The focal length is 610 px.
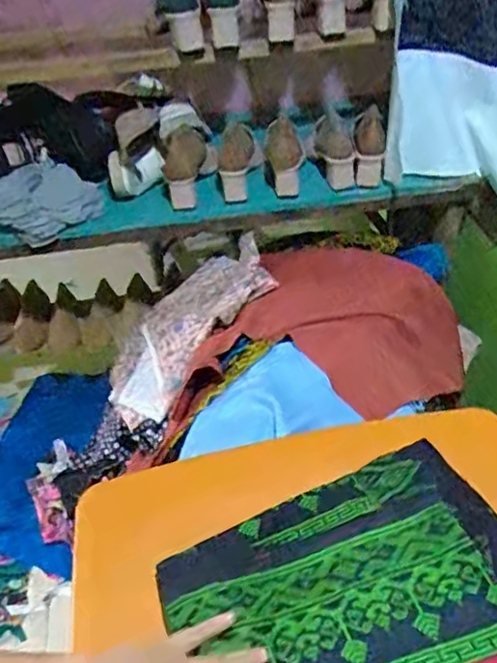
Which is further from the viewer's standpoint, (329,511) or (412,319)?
(412,319)

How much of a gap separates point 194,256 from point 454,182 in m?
1.01

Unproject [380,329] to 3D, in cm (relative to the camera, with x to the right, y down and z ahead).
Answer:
(21.7, -0.3, 99.5)

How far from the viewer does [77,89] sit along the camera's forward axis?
3.978ft

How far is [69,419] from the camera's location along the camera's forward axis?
1536 millimetres

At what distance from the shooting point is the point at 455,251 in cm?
130.4

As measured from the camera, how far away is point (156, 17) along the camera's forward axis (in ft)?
3.46

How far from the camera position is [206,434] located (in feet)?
2.81

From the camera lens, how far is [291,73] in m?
1.31

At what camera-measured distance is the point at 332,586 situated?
513 mm

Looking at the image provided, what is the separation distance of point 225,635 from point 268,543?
9.4cm

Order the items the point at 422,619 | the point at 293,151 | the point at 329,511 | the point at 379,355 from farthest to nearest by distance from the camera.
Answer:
the point at 293,151
the point at 379,355
the point at 329,511
the point at 422,619

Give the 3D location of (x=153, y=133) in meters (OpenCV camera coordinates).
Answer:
(-0.172, -0.361, 1.161)

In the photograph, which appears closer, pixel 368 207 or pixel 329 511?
pixel 329 511

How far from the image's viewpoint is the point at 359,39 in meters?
1.10

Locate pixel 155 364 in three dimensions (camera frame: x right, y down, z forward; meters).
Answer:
(-0.182, 0.066, 1.223)

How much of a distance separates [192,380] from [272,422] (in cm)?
23.6

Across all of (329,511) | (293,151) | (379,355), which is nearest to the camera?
(329,511)

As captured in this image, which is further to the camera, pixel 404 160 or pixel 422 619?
pixel 404 160

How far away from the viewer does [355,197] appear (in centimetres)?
119.6

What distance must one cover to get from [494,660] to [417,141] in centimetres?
86.6

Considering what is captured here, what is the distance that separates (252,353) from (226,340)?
62 millimetres

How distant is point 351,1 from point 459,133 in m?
0.29
